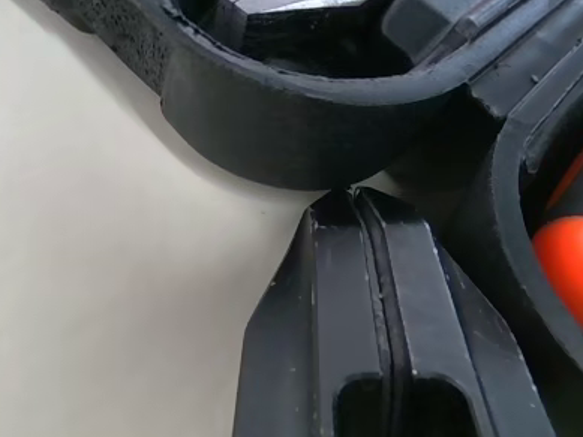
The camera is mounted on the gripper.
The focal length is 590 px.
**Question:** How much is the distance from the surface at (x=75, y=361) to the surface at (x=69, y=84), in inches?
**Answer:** 1.9 inches

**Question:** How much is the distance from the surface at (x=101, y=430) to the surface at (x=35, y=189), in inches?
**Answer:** 1.5 inches

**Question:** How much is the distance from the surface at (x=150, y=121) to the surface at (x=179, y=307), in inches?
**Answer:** 1.3 inches

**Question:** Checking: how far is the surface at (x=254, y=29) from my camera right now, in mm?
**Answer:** 83 millimetres

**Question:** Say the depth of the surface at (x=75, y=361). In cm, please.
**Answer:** 8.4 centimetres

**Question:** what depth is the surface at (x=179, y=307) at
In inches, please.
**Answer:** 3.6 inches

